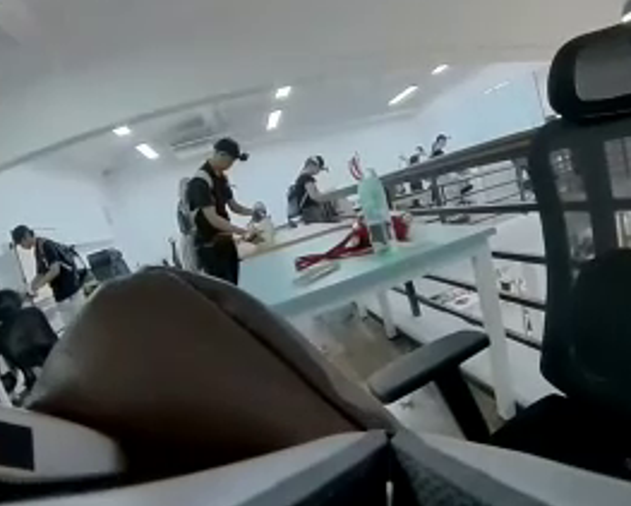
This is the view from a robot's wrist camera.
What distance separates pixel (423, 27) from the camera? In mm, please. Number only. 3324
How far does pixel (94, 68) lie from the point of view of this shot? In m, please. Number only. 2.822
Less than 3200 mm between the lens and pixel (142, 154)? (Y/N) N.
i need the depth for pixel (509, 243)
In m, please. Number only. 1.160
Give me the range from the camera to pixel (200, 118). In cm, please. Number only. 494.1
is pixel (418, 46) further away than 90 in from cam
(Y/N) Y.
